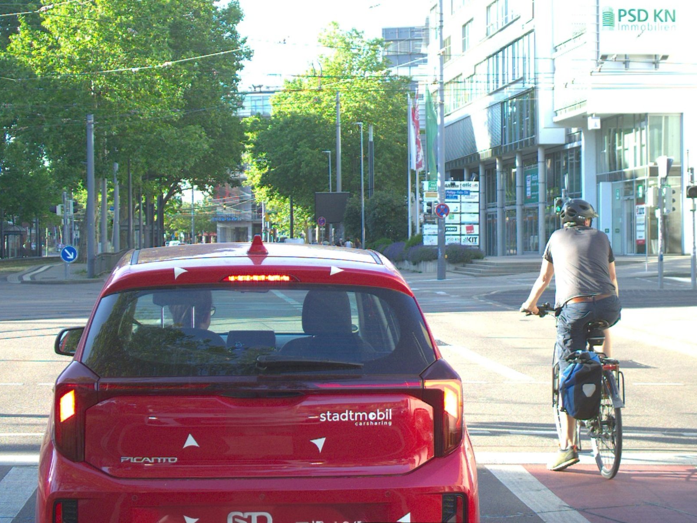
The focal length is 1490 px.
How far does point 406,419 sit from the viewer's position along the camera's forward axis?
5148 millimetres

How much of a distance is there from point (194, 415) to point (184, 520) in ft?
1.15

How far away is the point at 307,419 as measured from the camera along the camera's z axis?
5.12 m

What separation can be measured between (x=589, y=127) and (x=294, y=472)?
72.0 m

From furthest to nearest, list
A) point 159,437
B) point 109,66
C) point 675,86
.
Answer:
point 675,86 > point 109,66 > point 159,437

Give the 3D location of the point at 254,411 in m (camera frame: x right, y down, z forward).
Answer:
(-0.33, 0.51, 5.17)

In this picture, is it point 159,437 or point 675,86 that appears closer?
point 159,437

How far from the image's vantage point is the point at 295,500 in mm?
5065

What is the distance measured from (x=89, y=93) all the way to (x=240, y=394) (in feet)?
201

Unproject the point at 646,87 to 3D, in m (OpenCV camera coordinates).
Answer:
(13.28, -7.71, 66.56)

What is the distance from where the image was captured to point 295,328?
5.14 m

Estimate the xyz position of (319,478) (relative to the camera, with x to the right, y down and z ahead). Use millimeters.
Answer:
(-101, 741, 5134)

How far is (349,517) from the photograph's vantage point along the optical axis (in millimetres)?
5050

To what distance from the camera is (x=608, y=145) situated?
248 feet

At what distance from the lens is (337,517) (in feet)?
16.6

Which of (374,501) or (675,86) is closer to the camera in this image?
(374,501)

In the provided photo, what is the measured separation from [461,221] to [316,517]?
210 ft

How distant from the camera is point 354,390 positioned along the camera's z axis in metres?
5.20

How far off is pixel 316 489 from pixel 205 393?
500 millimetres

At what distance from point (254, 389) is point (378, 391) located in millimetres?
452

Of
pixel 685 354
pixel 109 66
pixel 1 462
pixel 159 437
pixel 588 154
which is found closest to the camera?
pixel 159 437

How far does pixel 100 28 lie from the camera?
62.2 metres
